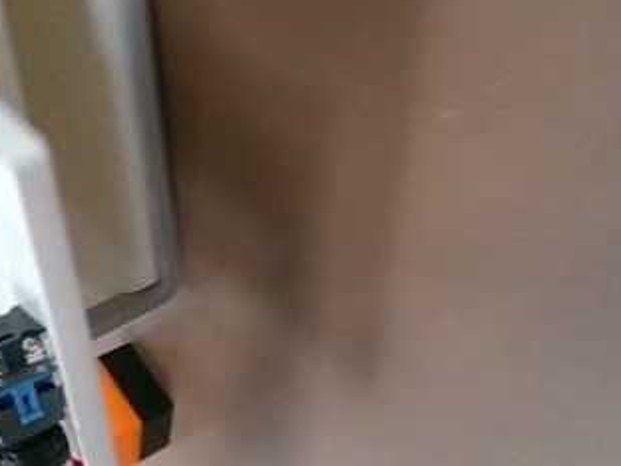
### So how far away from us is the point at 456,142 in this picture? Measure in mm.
296

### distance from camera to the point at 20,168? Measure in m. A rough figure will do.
0.22

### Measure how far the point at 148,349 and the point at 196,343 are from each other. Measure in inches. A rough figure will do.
4

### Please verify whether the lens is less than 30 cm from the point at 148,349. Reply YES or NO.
NO

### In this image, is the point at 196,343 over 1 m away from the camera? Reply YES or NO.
NO

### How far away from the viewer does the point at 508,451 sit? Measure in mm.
335

